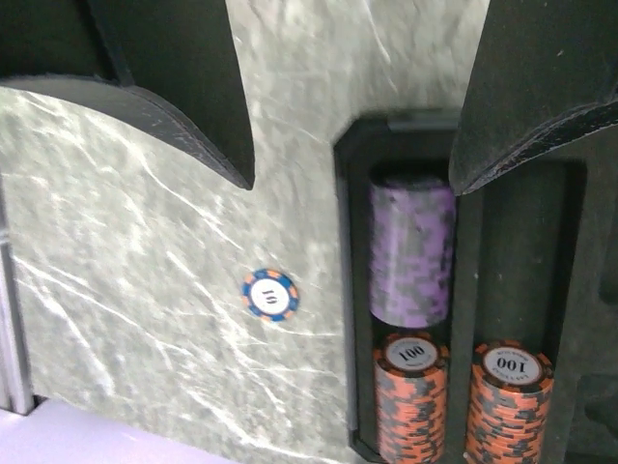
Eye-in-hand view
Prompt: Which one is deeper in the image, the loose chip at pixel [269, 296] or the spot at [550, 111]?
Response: loose chip at pixel [269, 296]

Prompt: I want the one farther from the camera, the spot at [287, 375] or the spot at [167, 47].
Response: spot at [287, 375]

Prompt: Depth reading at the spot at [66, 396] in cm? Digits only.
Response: 39.9

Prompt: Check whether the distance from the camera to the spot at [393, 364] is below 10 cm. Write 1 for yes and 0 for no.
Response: 0

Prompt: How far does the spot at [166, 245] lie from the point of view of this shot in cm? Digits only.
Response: 30.3

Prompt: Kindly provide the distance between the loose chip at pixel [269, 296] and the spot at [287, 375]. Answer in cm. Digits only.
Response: 7.0

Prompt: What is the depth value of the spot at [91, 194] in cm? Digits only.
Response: 30.4

